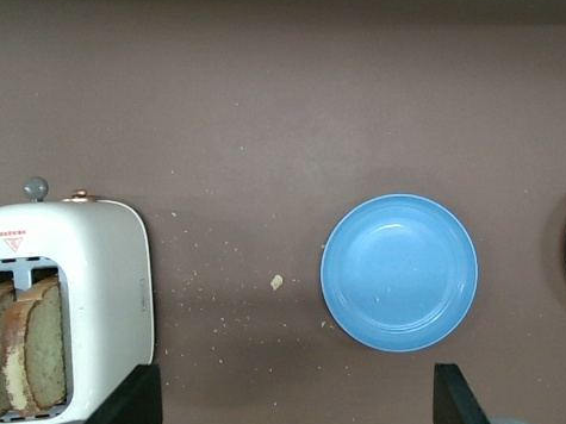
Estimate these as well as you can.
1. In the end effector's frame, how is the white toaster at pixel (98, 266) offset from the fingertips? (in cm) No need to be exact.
21 centimeters to the left; 3 centimeters down; 28 centimeters forward
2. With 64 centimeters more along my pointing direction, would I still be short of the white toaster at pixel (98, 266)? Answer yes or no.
no
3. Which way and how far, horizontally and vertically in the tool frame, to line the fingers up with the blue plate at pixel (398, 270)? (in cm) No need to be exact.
10 centimeters to the right; 7 centimeters down
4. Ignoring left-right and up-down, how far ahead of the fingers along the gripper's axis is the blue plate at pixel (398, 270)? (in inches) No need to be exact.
17 inches
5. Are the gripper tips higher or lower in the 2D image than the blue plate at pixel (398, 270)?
lower
